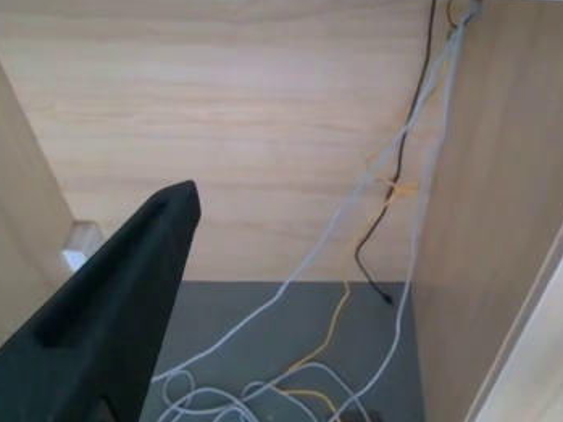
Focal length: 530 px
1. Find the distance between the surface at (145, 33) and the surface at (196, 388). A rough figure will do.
68 cm
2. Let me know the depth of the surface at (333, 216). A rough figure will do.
111 cm
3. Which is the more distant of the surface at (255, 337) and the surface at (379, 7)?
the surface at (255, 337)
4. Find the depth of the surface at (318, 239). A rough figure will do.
116 cm
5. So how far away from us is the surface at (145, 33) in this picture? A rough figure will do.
87 cm
